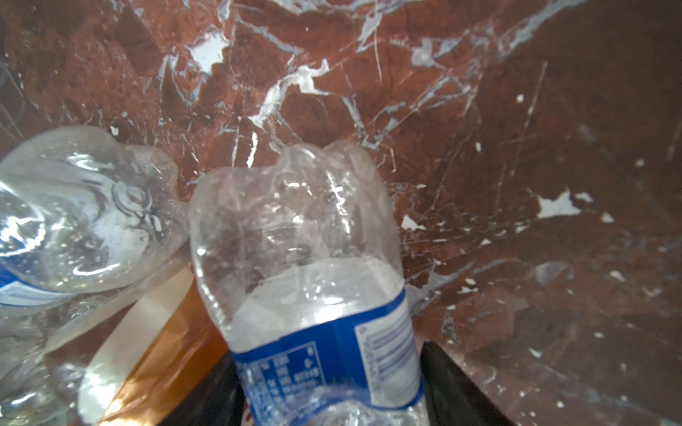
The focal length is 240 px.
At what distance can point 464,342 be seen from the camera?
0.334 feet

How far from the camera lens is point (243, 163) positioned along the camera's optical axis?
118mm

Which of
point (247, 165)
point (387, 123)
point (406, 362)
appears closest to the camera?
point (406, 362)

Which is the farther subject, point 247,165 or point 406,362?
point 247,165

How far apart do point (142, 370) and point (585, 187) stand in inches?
6.32

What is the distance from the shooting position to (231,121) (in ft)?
0.382

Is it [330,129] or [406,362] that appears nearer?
[406,362]

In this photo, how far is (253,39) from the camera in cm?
10.6

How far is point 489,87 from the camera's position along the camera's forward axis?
0.276 feet

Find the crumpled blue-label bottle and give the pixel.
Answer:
(314, 280)

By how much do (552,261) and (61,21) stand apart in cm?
26.9

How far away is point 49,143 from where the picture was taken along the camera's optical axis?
0.084 metres

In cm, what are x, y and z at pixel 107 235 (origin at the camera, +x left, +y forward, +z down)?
(8.3, 8.9, 0.7)

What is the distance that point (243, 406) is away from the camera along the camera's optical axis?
0.274 ft

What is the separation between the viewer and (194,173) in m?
0.128

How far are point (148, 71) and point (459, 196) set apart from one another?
162 millimetres

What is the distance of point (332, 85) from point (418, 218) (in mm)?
63

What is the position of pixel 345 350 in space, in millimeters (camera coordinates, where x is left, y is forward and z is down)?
(-4, 73, 38)
